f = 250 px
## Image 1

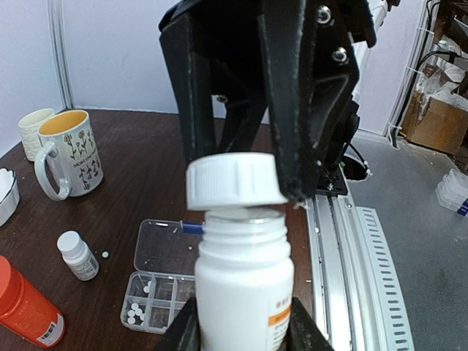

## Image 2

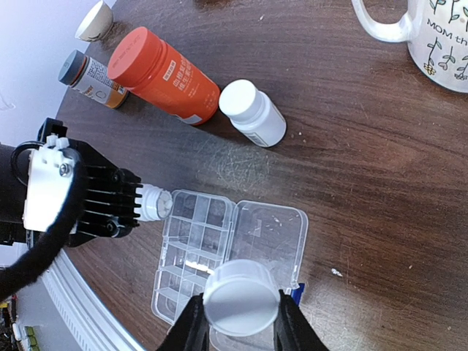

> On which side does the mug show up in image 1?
left
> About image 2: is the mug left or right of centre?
right
